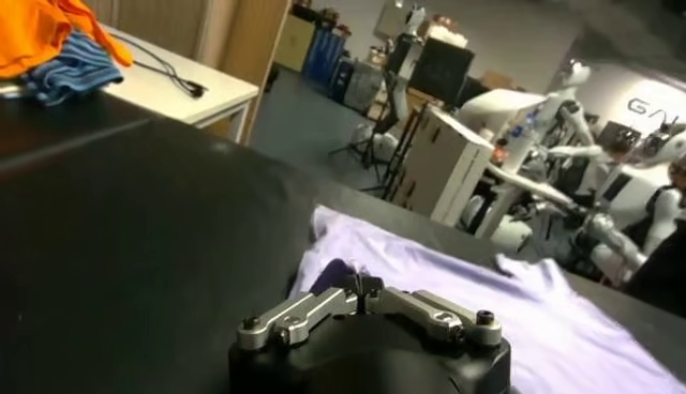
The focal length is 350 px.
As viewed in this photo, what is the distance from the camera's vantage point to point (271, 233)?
17.06 inches

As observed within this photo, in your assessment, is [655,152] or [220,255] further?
[655,152]

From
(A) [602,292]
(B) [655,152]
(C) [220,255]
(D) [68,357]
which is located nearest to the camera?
(D) [68,357]

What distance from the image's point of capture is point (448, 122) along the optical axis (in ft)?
5.16

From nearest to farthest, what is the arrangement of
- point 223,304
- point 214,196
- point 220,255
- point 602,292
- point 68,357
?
point 68,357 → point 223,304 → point 220,255 → point 214,196 → point 602,292

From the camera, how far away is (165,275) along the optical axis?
31.3cm

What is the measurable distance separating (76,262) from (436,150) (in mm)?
1481

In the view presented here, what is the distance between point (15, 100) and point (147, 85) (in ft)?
0.98

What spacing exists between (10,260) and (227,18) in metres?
2.02

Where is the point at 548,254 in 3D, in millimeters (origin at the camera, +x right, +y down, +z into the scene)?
(1946, 538, 3334)

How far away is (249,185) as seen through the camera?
0.52 meters

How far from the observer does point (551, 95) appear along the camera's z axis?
8.779 feet

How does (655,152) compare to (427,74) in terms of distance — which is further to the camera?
(427,74)

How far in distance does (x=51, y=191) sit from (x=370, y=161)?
11.463 feet

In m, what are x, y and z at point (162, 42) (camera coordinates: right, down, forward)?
(-0.912, -0.780, 1.748)

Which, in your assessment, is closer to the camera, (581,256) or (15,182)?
(15,182)

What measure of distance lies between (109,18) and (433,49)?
175.7cm

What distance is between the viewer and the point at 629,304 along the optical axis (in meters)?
0.68

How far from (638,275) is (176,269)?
1364 mm

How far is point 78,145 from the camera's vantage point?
0.45 m

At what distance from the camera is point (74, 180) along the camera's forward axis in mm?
381

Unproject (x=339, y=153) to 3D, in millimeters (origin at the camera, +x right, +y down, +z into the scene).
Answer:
(-53, -458, 3655)

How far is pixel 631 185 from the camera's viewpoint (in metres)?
1.80
